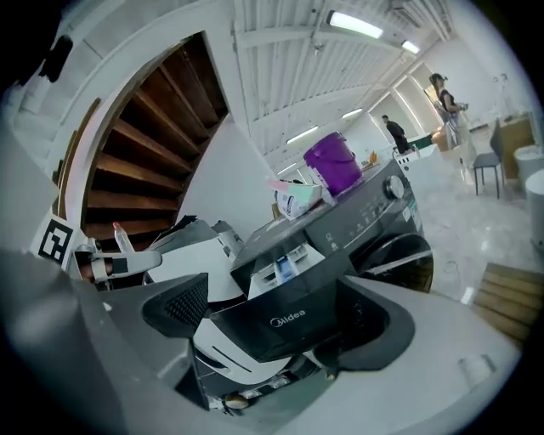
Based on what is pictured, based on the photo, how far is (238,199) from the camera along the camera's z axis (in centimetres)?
164.7

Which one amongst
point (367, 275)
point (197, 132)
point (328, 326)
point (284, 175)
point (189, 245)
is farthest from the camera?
point (284, 175)

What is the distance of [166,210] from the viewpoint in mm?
1316

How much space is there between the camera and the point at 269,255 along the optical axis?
0.909ft

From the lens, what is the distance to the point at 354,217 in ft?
0.85

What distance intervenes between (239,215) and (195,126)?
4.008ft

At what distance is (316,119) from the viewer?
3269 millimetres

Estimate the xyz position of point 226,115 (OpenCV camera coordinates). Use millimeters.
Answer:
(-641, -1435, 1542)

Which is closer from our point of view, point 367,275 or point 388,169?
point 367,275

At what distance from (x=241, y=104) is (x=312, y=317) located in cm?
209.6

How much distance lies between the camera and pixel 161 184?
3.602 feet

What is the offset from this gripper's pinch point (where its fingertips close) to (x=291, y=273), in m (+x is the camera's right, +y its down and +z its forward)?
(0.046, 0.061, 0.127)

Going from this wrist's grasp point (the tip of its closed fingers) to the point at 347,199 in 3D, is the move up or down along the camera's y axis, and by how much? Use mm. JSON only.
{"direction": "up", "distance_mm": 86}

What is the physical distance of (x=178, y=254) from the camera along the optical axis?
1.320ft

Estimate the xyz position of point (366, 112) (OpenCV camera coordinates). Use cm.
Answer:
(342.9, -362.8, 322.7)

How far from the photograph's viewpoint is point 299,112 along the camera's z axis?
2604mm

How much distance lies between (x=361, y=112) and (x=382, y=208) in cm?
574.0

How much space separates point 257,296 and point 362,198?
0.30 m

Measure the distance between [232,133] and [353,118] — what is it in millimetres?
5149

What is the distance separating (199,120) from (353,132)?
5.88 m

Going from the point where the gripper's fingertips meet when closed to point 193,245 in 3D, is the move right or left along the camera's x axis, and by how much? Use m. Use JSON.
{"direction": "left", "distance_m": 0.290}

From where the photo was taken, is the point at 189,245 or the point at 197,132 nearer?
the point at 189,245

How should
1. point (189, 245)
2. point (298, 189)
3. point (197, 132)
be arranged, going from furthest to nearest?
1. point (197, 132)
2. point (189, 245)
3. point (298, 189)

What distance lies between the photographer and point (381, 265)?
21.8 cm

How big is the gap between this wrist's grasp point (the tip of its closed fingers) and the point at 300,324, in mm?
98

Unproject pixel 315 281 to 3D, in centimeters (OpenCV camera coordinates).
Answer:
(5.0, 7.5, 12.8)
